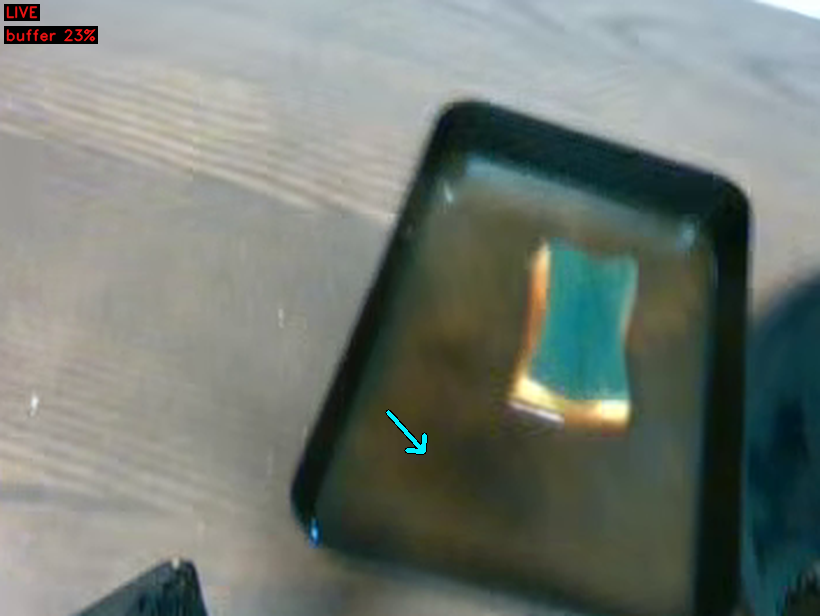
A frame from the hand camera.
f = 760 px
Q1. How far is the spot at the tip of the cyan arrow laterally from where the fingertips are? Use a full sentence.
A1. Seen from the wrist camera, the spot at the tip of the cyan arrow is offset from the fingertips by 3.4 cm to the left.

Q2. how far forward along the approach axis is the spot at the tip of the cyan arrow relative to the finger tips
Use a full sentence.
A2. The gripper's remaining advance to be level with the spot at the tip of the cyan arrow is 22.1 cm.

